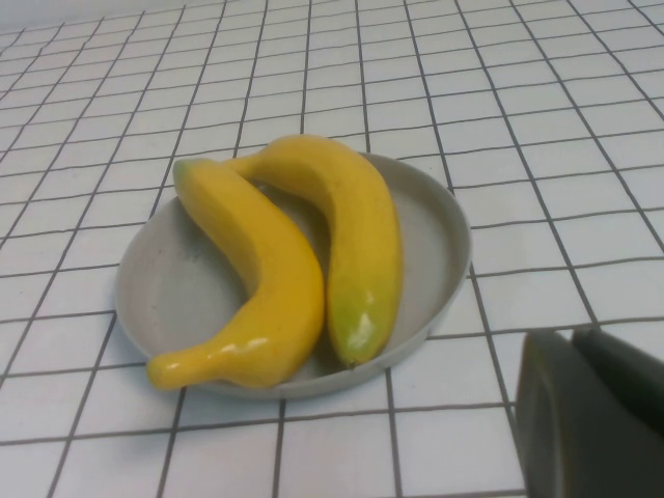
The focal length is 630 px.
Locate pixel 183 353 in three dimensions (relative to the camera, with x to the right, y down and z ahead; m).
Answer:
(-0.057, 0.035, 0.245)

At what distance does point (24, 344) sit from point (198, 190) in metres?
0.124

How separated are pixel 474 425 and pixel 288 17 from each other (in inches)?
20.69

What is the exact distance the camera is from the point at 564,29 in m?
0.544

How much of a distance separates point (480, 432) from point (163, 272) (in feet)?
0.653

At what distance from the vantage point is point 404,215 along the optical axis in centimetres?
36.9

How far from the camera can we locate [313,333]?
0.893 ft

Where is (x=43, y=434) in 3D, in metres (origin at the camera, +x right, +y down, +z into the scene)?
(-0.132, 0.079, 0.293)

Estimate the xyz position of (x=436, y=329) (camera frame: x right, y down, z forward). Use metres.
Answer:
(0.052, 0.032, 0.305)

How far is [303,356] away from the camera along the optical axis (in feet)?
0.882

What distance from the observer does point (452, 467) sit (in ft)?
0.816

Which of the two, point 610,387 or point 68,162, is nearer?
point 610,387

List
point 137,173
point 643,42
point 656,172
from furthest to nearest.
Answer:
1. point 643,42
2. point 137,173
3. point 656,172

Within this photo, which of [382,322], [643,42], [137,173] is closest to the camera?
[382,322]

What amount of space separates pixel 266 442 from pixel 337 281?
76 millimetres

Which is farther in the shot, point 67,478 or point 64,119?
point 64,119

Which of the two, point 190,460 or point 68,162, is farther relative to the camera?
point 68,162

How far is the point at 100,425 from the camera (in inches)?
11.49

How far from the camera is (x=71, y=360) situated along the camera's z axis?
1.069 ft

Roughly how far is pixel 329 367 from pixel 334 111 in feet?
0.854

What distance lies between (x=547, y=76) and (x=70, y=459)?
41.6 cm

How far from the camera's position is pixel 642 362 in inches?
3.95

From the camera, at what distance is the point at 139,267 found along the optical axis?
35.9 cm
